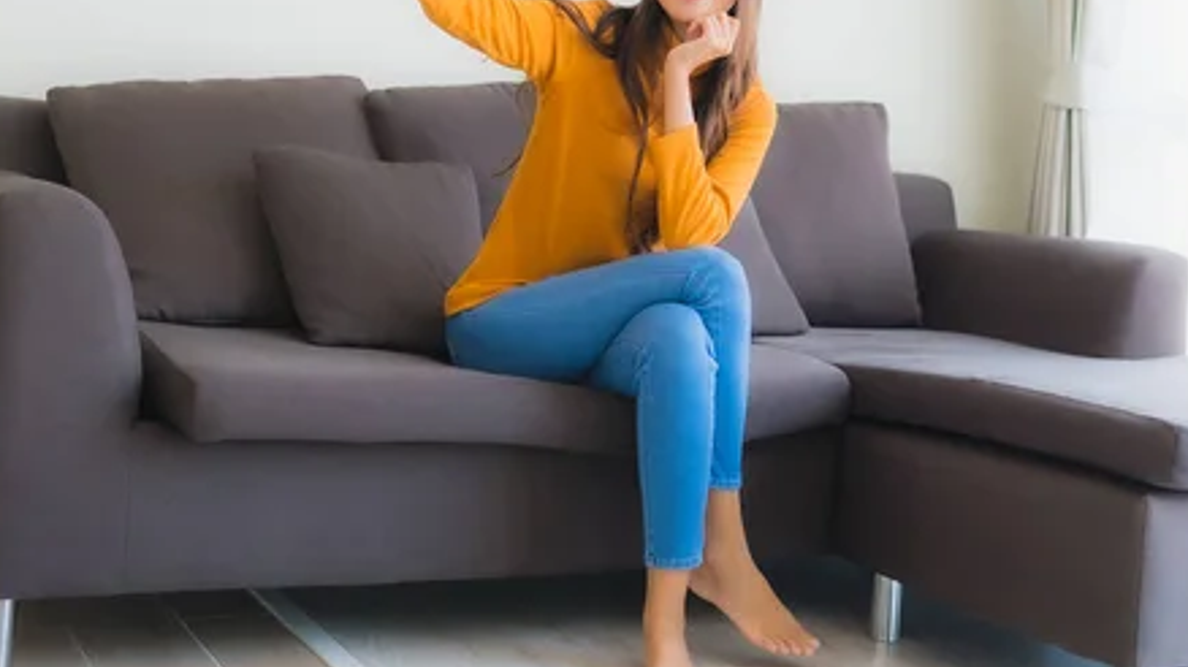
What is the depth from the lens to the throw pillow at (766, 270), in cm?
382.0
